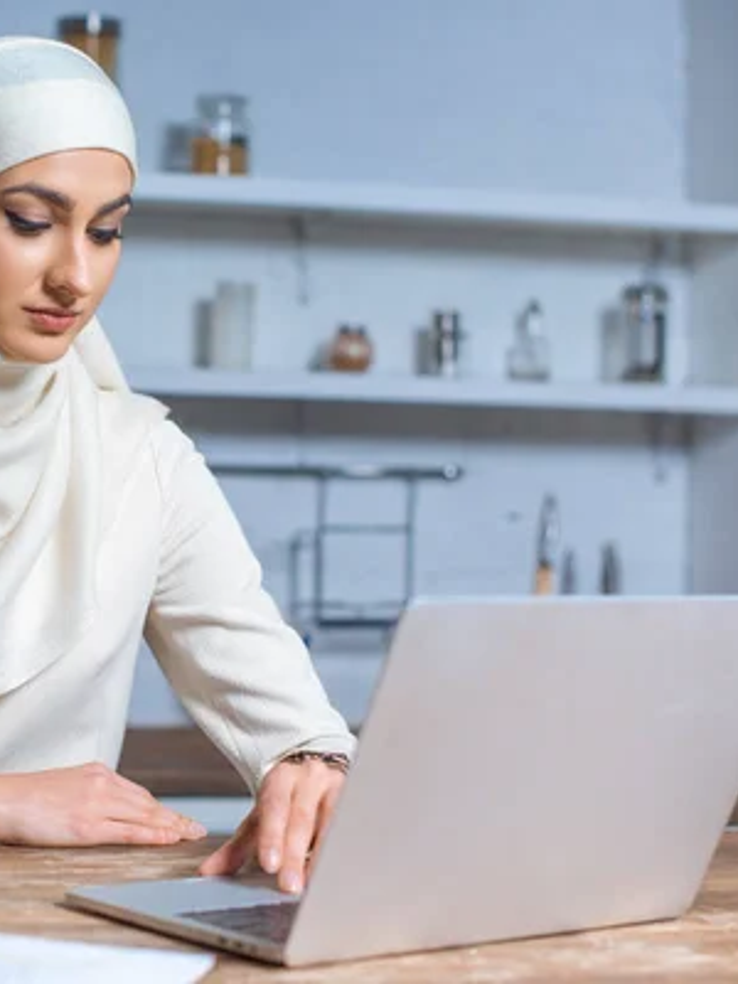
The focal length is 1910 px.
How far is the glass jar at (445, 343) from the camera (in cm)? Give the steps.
Opposite edges: (447, 309), (447, 377)
Physical size ~ 12.6 cm
Apparent size = 377 - 309 = 68 px
Depth = focal length * physical size / apparent size = 1910 * 12.6 / 68 = 353.9 cm
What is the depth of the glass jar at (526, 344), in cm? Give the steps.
Opposite edges: (530, 299), (530, 381)
Physical size ~ 15.2 cm
Apparent size = 381 - 299 = 82 px
Depth = focal length * physical size / apparent size = 1910 * 15.2 / 82 = 354.0 cm
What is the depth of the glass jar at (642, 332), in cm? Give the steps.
Opposite edges: (644, 282), (644, 382)
Physical size ~ 18.9 cm
Apparent size = 382 - 282 = 100 px
Depth = focal length * physical size / apparent size = 1910 * 18.9 / 100 = 361.0 cm
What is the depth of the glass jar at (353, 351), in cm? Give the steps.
Opposite edges: (350, 323), (350, 372)
Physical size ~ 8.8 cm
Apparent size = 372 - 323 = 49 px
Depth = focal length * physical size / apparent size = 1910 * 8.8 / 49 = 343.0 cm
